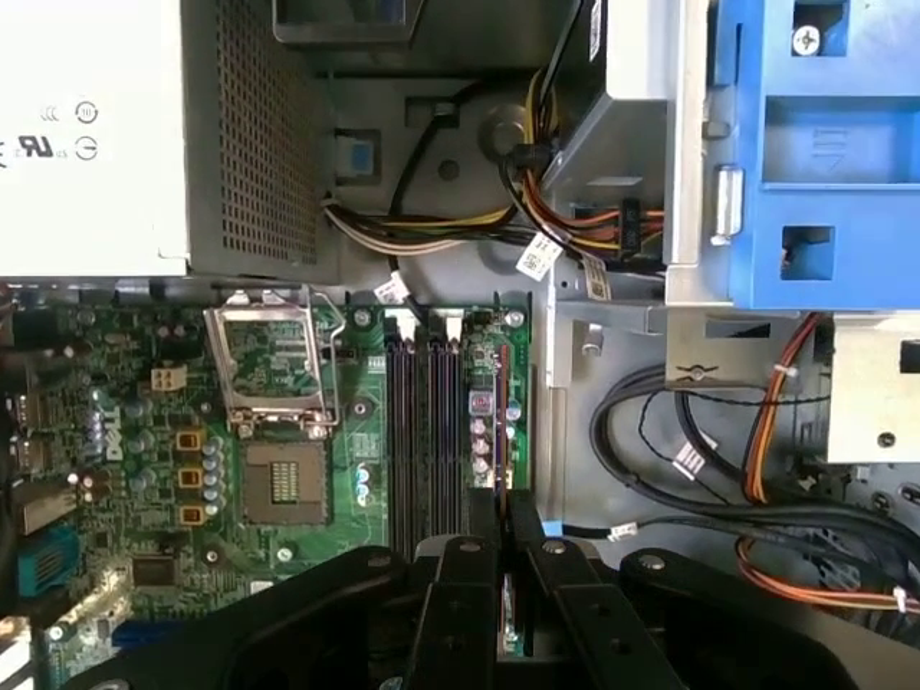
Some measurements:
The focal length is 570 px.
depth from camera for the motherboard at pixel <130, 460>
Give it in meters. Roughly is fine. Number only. 0.28
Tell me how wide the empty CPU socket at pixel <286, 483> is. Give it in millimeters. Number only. 40
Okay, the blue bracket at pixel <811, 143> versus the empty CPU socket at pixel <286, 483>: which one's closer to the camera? blue bracket
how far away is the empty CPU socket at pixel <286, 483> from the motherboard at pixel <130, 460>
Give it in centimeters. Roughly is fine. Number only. 8
